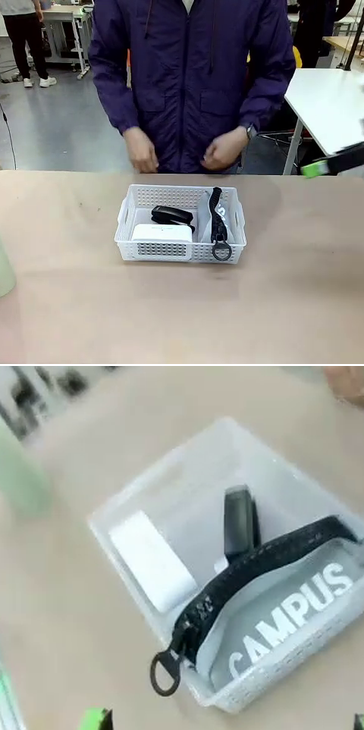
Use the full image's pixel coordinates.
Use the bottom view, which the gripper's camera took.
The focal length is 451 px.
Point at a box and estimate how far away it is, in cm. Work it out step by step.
Pixel: (153, 558)
Edge pixels: (134, 576), (171, 548)
Apparent size = √((171 - 134)² + (576 - 548)²) = 46 px
True size ≈ 4.7 cm
Distance = focal length · true size / apparent size = 451 · 4.7 / 46 = 46.1 cm
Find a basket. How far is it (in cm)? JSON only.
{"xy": [351, 601], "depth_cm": 37.8}
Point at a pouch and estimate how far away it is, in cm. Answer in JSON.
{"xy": [298, 612], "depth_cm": 40.5}
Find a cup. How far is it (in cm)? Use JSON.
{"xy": [10, 465], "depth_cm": 65.4}
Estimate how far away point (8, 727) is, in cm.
72.5
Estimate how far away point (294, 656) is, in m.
0.39
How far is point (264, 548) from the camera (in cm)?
36.6
